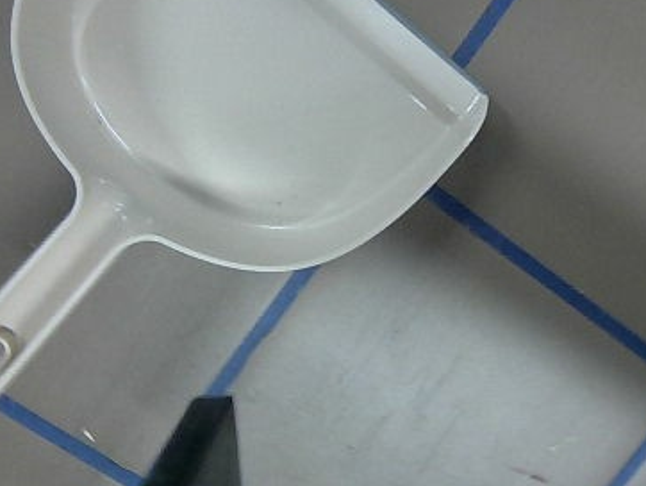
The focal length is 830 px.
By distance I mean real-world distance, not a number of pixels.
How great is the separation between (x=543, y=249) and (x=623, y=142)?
79 mm

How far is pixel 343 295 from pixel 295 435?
84 millimetres

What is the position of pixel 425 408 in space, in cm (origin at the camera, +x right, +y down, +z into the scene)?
(6.0, 9.6, 47.9)

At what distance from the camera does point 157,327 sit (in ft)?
1.556

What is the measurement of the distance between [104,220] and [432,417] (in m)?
0.214

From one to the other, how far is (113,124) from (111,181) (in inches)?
1.22

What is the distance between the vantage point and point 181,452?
4.96 inches

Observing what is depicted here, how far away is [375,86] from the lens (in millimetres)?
460

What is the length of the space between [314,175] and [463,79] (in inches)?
3.92

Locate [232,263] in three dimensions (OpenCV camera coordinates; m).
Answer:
(-0.047, 0.011, 0.447)

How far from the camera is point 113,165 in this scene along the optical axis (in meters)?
0.465

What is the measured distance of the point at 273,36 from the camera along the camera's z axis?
451mm

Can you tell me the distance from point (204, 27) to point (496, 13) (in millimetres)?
163

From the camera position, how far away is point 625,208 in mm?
471

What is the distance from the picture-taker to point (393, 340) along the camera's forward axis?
0.476 meters

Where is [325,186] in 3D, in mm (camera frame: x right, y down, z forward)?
(2, -32, 465)

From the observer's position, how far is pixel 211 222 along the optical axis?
460 mm

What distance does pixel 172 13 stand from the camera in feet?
1.475
